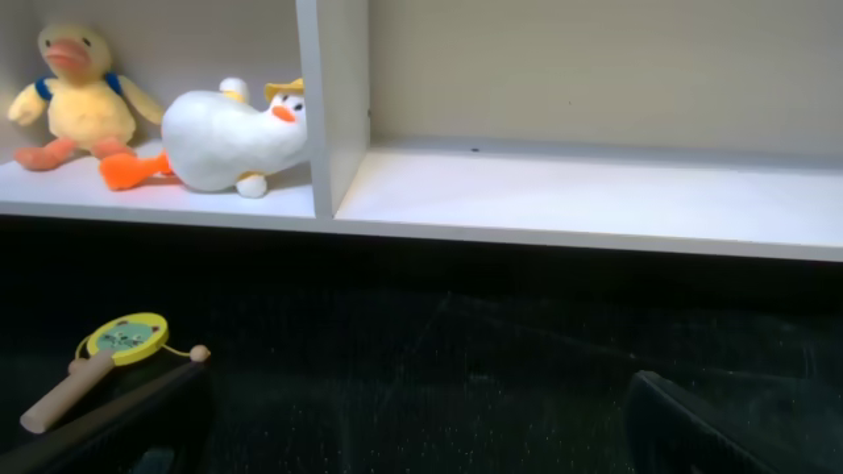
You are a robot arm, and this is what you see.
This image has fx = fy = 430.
Q1. What's the sideways correction so the jaws line up with the plush duck at (86, 94)? Round it.
A1. It comes to 30 cm left.

Q2. Robot self-check: advance 77 cm in gripper direction; still short of the plush duck at (86, 94)?
A2. no

